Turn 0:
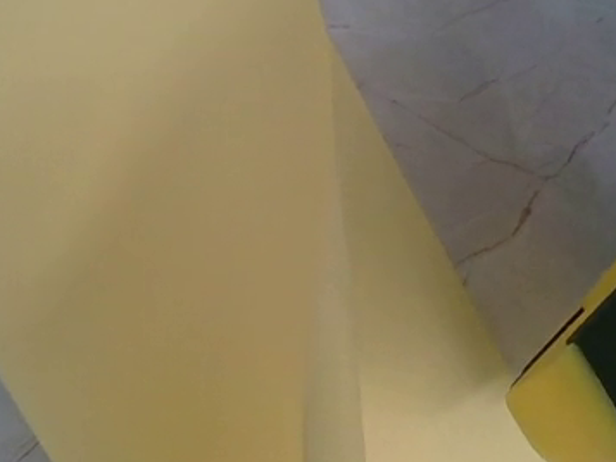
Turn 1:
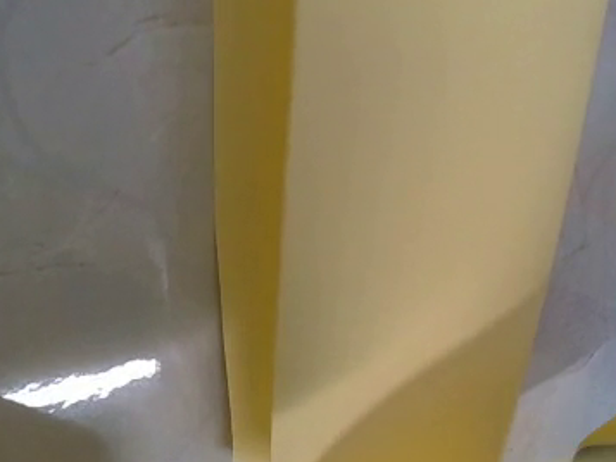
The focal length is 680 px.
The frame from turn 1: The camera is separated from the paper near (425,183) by 4.6 inches.
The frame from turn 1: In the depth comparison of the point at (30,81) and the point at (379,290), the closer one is the point at (30,81).
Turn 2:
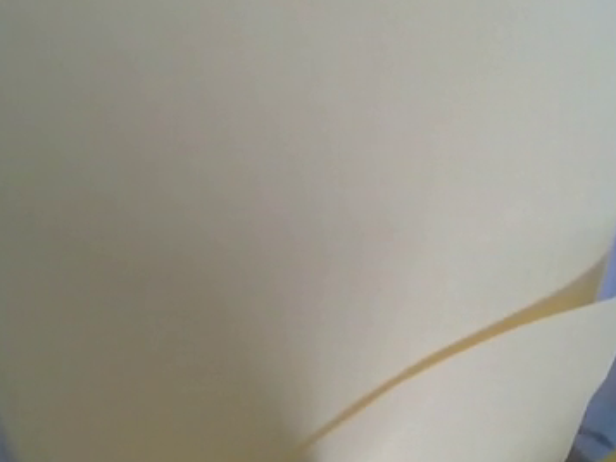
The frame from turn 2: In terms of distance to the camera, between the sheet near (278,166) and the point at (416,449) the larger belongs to the point at (416,449).
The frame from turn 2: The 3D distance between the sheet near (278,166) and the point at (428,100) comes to 0.9 inches.
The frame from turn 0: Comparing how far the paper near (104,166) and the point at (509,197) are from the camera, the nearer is the paper near (104,166).
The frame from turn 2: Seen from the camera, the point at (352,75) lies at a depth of 2.9 inches.
